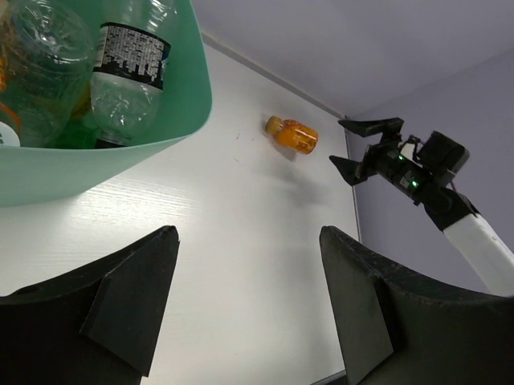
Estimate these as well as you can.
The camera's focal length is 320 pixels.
The along-axis distance from the fingertips to the bin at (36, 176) works out to 7.4 cm.
The sideways correction needed to align the end effector with the bin is 15.7 cm left.
